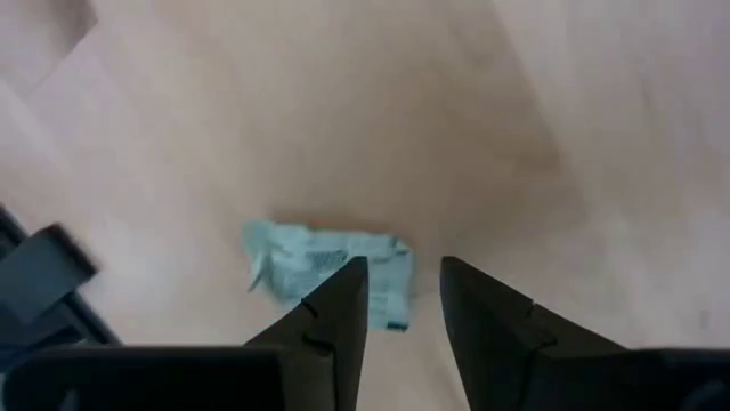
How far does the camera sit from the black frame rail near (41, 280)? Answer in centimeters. Roughly 15.1 centimetres.
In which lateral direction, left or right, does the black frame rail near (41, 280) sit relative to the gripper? Looks like left.
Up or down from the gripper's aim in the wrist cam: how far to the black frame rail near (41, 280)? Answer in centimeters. Moving 2.5 centimetres down aligns it.
